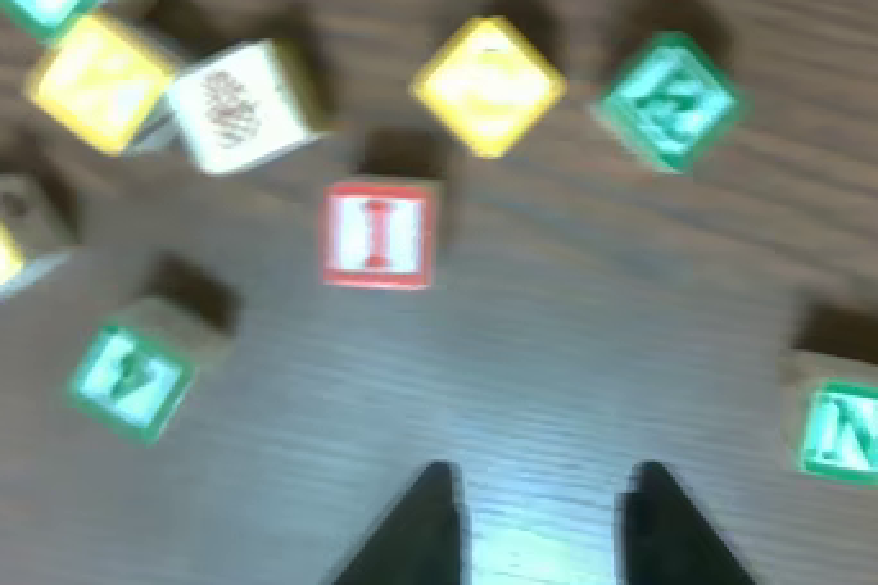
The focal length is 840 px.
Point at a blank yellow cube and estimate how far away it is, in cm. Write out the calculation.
Location: (103, 75)
Endpoints: (79, 137), (146, 37)
Apparent span = √((146 - 79)² + (137 - 37)²) = 120 px
True span ≈ 3.5 cm
Distance from the camera = focal length · true span / apparent span = 840 · 3.5 / 120 = 24.5 cm
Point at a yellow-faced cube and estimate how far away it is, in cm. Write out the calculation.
Location: (491, 85)
Endpoints: (446, 43), (530, 127)
Apparent span = √((530 - 446)² + (127 - 43)²) = 119 px
True span ≈ 3.3 cm
Distance from the camera = focal length · true span / apparent span = 840 · 3.3 / 119 = 23.3 cm
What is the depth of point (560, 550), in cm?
28.6
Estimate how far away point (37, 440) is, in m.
0.283
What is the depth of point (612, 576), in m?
0.287
